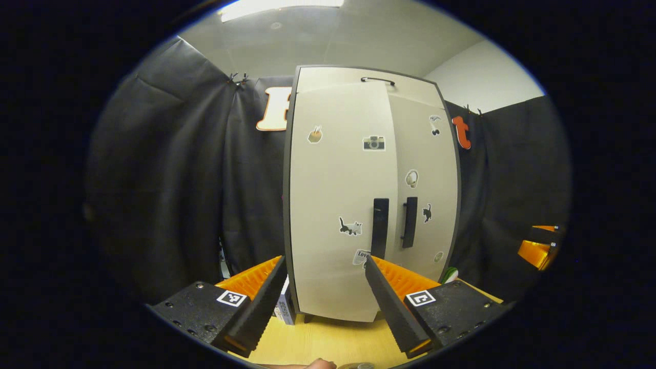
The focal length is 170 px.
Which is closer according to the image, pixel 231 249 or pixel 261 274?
pixel 261 274

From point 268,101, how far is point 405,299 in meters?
0.929

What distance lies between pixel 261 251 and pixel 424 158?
812 millimetres

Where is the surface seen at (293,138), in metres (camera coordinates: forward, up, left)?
(0.370, 0.132, 0.081)

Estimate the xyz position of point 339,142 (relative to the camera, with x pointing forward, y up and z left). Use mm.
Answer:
(354, 113, -26)

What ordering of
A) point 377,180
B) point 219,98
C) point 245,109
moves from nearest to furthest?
1. point 377,180
2. point 219,98
3. point 245,109

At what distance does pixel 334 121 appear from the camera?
1.171ft

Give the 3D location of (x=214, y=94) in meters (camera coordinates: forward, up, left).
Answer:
(0.525, 0.513, 0.548)

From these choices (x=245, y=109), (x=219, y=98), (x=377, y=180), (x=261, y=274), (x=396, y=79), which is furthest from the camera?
(x=245, y=109)

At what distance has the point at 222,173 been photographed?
63.8 cm

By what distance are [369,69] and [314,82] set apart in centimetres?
19.8

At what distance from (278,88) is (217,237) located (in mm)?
888

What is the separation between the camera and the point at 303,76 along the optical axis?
1.301 ft

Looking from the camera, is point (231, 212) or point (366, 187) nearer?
point (366, 187)

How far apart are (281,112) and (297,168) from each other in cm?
52.8

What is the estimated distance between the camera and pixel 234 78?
64.6cm

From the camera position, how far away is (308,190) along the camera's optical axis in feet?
1.185

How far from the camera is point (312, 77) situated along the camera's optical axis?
1.302 feet

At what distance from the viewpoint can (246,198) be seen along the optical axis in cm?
70.3

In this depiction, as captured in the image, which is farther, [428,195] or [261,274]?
[428,195]

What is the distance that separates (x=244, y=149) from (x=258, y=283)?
75.7 cm

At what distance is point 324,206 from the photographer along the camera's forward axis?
1.172ft

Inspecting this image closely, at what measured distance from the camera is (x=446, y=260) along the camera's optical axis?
0.370 meters
